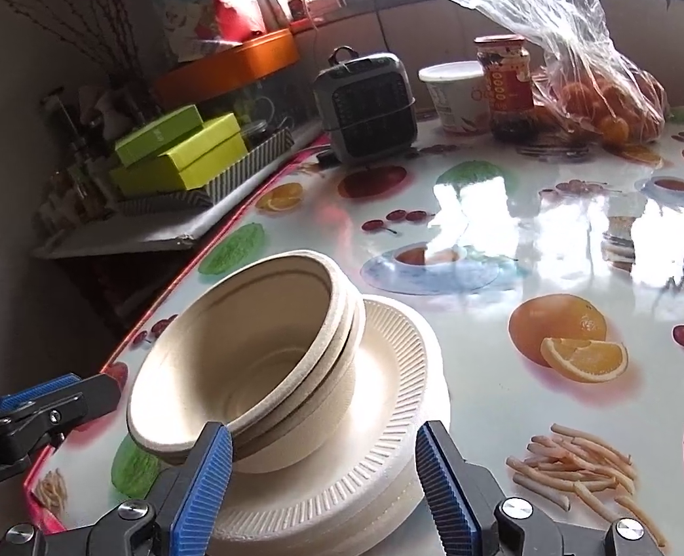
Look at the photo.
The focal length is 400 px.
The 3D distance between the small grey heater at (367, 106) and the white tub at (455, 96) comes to 5.0 in.
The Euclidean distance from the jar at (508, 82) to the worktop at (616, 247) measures 10.1 in.
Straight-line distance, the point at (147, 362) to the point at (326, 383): 4.8 in.
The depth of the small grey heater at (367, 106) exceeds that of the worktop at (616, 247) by 7.8 in.
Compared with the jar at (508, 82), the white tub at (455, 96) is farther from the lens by 2.9 in.
